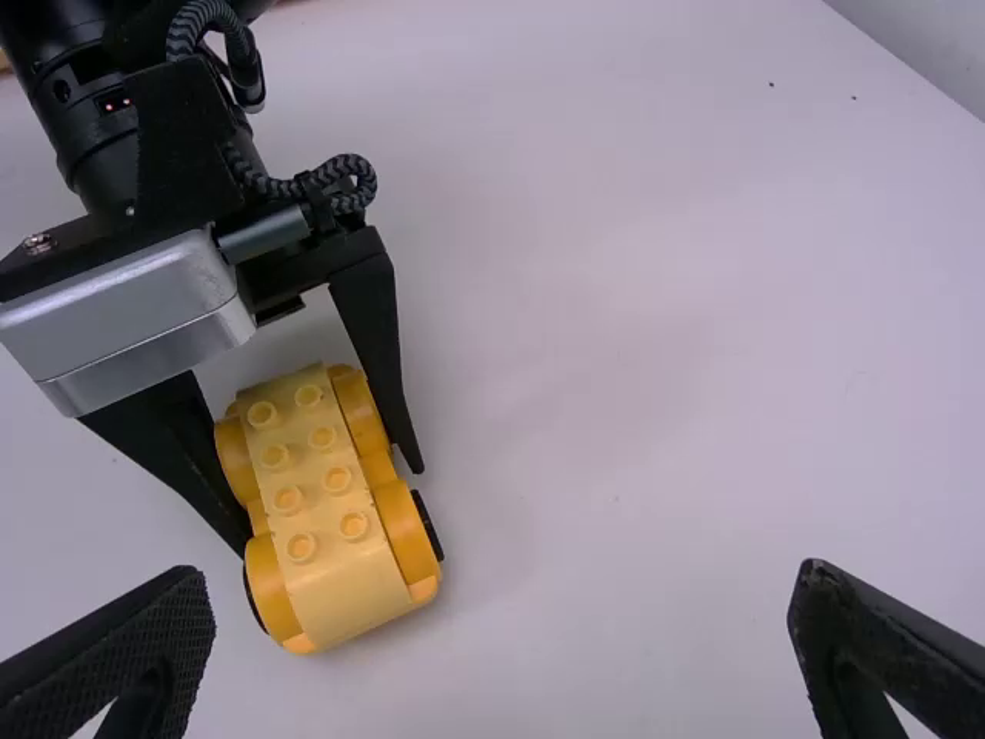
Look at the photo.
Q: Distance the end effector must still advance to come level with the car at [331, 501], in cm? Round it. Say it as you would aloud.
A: Eight centimetres.
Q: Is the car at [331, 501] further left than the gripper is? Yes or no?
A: Yes.
